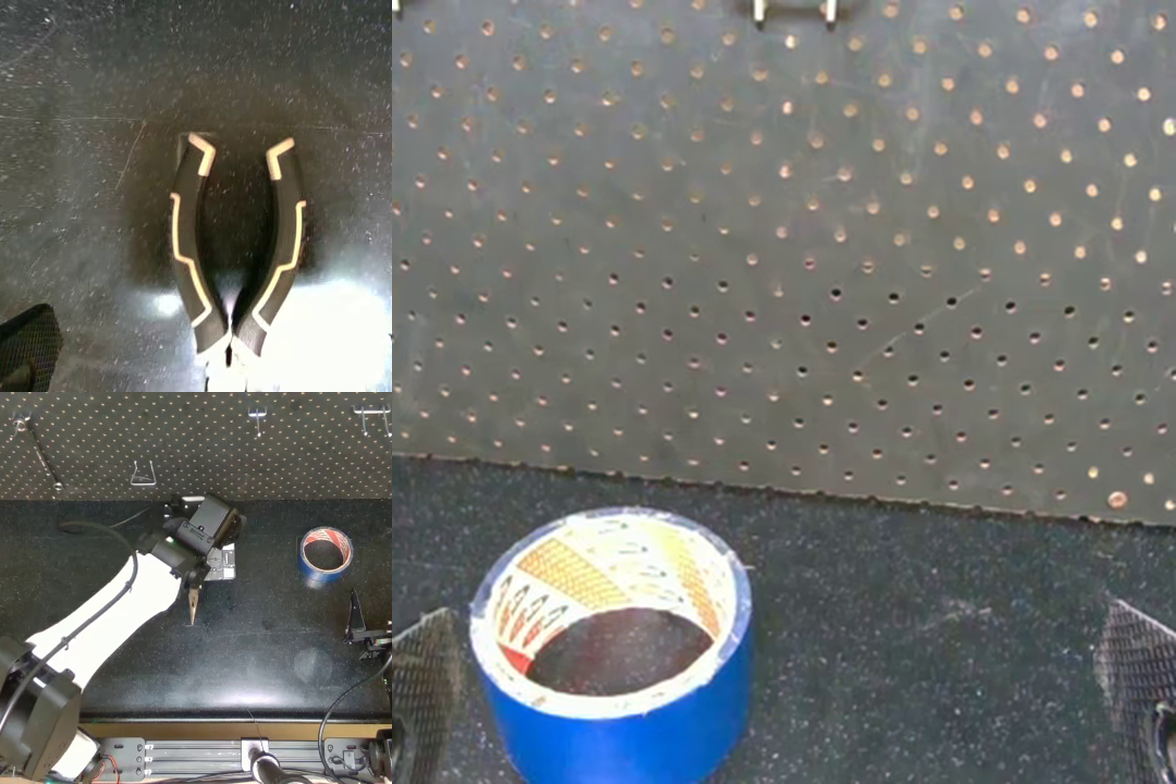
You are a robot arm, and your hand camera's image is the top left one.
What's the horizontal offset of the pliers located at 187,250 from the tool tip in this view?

That's 1.7cm left.

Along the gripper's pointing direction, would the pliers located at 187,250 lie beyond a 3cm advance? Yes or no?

yes

